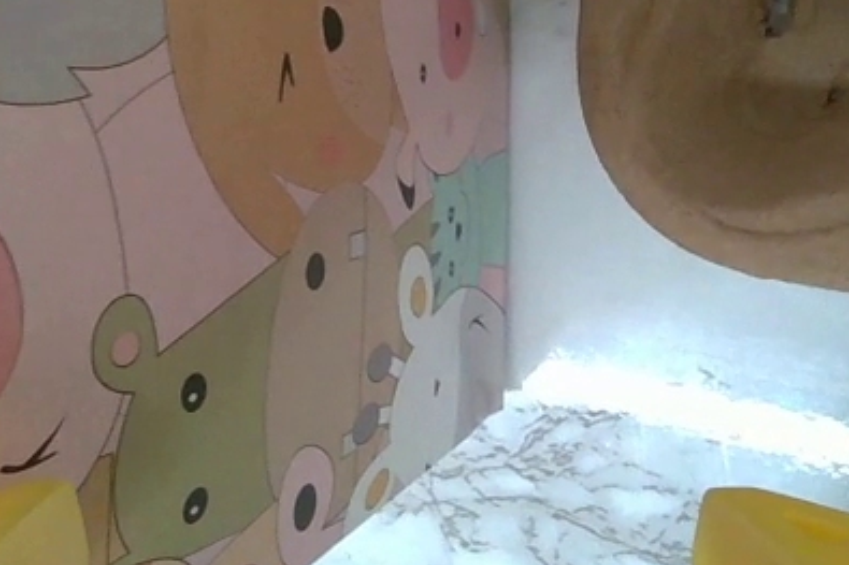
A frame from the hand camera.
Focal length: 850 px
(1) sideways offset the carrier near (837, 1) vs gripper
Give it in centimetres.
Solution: Right: 8.9 centimetres.
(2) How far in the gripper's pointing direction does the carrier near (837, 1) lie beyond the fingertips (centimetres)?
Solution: 10.0 centimetres.
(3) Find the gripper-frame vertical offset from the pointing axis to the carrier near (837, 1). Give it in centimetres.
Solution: Up: 3.8 centimetres.
